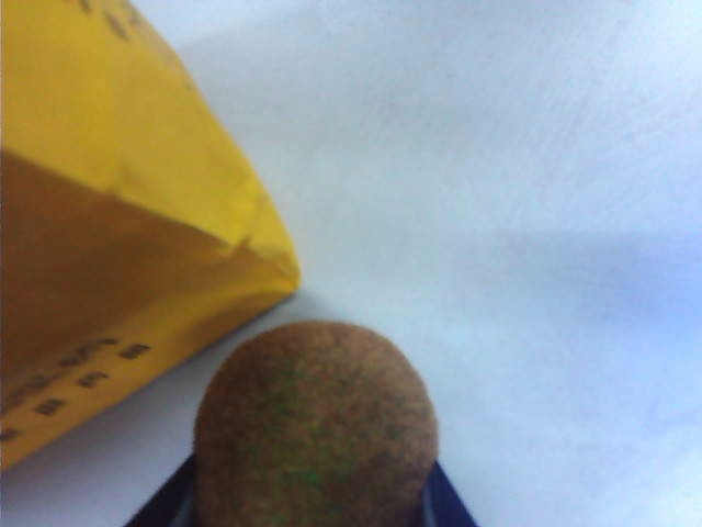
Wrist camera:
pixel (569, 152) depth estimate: 0.146 metres
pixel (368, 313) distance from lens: 0.145 metres
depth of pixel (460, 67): 0.155 metres
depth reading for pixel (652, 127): 0.144 metres
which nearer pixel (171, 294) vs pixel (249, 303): pixel (171, 294)
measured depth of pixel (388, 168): 0.152 metres
